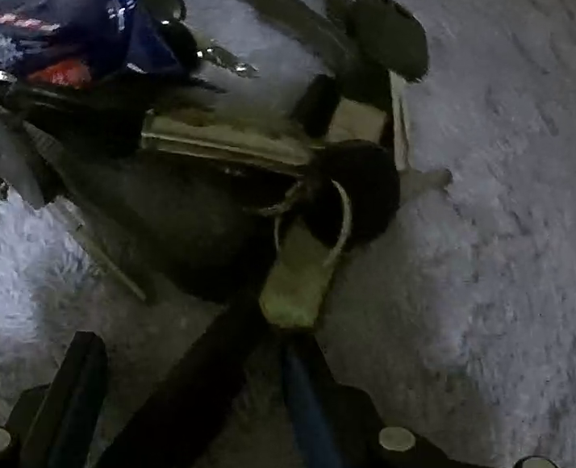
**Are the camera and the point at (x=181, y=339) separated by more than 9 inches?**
no

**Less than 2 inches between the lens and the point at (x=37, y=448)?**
no

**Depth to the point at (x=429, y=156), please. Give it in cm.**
Looks like 15.5 centimeters.

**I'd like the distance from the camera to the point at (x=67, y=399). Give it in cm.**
I'd say 8.4 centimeters.

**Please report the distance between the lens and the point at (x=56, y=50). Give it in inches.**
The point at (x=56, y=50) sits about 4.1 inches away.

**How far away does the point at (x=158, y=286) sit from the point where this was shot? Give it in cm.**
Somewhere near 12.6 centimeters.

